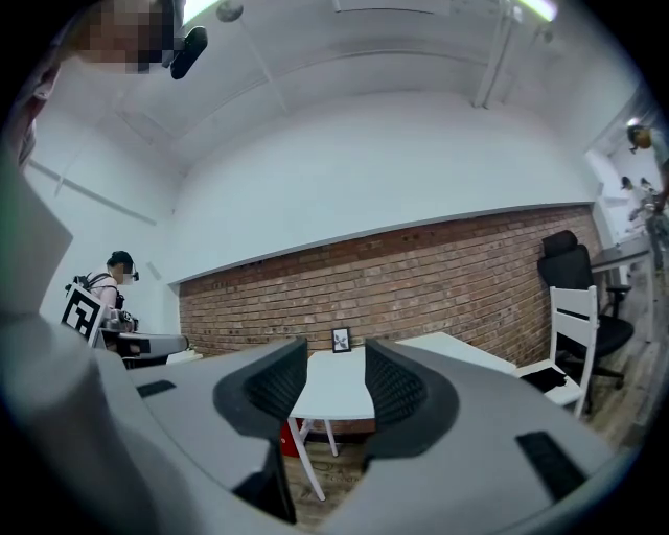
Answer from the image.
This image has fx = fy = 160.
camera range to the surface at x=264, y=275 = 1140 mm
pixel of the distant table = x=460, y=345
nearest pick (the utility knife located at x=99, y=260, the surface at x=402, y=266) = not found
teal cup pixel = no teal cup in view
